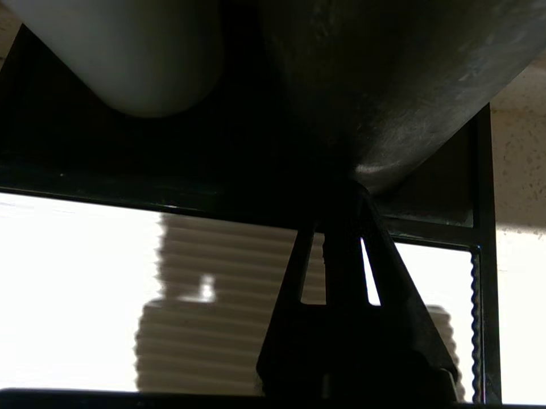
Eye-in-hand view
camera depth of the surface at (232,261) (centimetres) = 15
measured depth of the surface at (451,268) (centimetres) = 14
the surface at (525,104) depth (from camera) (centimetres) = 23
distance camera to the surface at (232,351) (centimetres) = 13
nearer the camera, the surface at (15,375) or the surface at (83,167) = surface at (15,375)
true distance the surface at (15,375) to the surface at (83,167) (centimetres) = 8
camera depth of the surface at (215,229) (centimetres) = 15
